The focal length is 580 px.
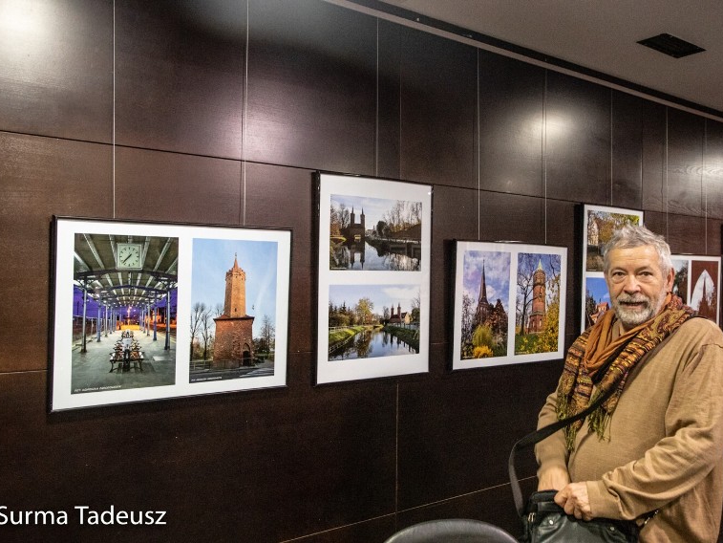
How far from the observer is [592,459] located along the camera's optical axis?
202 centimetres

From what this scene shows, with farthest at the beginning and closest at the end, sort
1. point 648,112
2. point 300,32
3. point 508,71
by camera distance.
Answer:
point 648,112 → point 508,71 → point 300,32

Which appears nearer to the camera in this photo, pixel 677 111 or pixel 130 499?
pixel 130 499

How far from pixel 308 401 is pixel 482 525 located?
40.3 inches

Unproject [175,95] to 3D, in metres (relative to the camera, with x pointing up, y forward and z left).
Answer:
(0.68, 2.26, 0.72)

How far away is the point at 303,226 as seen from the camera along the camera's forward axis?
8.40 feet

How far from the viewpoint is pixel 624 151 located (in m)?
3.81

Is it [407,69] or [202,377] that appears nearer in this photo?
[202,377]

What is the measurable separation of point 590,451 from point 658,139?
281cm

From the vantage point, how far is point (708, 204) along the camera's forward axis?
432 cm

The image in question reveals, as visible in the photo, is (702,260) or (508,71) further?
(702,260)

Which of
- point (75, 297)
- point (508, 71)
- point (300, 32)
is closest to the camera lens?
point (75, 297)

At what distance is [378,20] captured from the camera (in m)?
2.78

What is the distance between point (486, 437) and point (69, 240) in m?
2.31

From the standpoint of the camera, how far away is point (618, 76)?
368 cm

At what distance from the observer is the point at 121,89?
2.15 metres

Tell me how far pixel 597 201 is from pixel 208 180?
2.48 m

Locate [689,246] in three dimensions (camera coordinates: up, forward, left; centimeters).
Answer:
(18, 419, -237)

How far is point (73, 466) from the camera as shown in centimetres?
207

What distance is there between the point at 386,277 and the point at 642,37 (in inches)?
75.1

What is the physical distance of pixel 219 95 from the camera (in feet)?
7.74

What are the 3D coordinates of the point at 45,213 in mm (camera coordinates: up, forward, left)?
(198, 2013, 1085)

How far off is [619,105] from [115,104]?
3.11 metres
